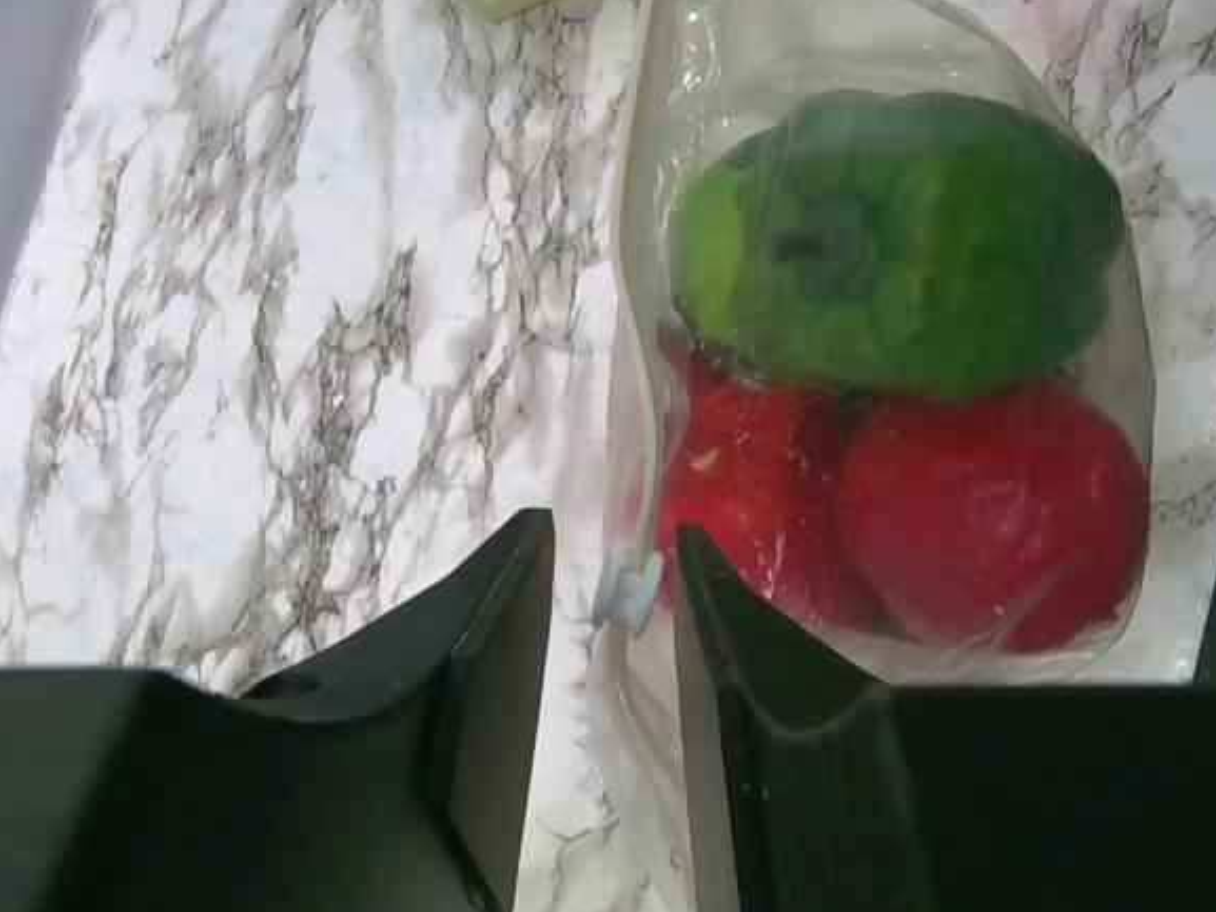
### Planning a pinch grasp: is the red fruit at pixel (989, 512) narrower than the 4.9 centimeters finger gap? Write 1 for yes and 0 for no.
0

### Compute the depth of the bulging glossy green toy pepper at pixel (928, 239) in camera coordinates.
Roughly 16.5 centimeters.

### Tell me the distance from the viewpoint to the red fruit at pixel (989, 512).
I'd say 18.6 centimeters.

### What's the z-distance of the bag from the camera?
It's about 17.8 centimeters away.

